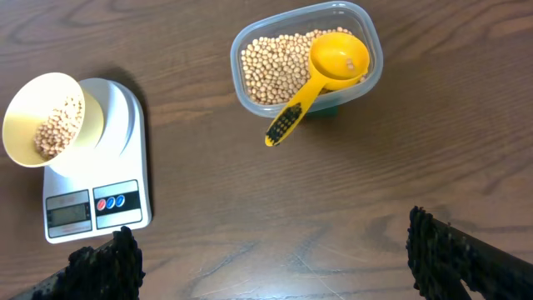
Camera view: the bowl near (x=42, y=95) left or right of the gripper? left
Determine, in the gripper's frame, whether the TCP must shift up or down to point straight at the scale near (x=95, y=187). down
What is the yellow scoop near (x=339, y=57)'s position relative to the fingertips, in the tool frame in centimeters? 8.3 centimeters to the right, 3.9 centimeters up, 24.7 centimeters forward
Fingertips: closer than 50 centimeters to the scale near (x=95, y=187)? yes
